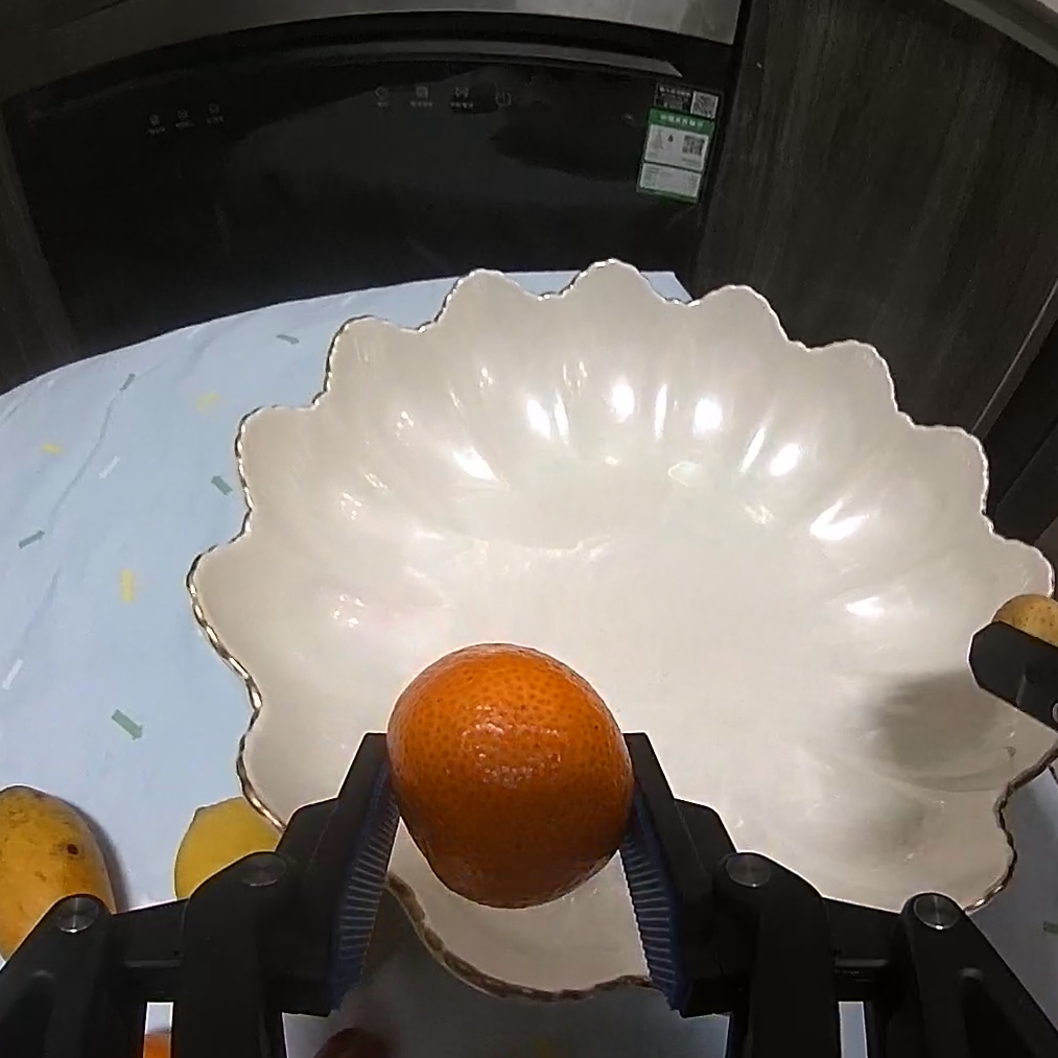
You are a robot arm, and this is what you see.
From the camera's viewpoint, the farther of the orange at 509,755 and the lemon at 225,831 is the lemon.
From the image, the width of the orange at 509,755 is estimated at 36 millimetres.
